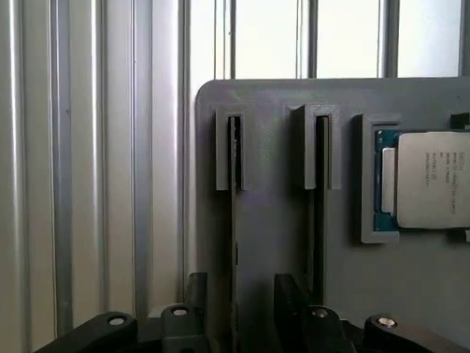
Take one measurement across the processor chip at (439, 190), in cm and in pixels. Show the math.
Actual span ≈ 4.2 cm
Edge pixels: (439, 132), (439, 228)
Apparent span = 228 - 132 = 96 px
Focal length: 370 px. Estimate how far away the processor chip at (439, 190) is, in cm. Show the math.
Distance = focal length × actual span / apparent span = 370 × 4.2 / 96 = 16.2 cm
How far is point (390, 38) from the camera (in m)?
0.180
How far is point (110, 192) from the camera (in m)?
0.183
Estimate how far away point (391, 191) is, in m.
0.161
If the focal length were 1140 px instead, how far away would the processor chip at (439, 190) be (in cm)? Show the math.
Distance = focal length × actual span / apparent span = 1140 × 4.2 / 96 = 49.9 cm
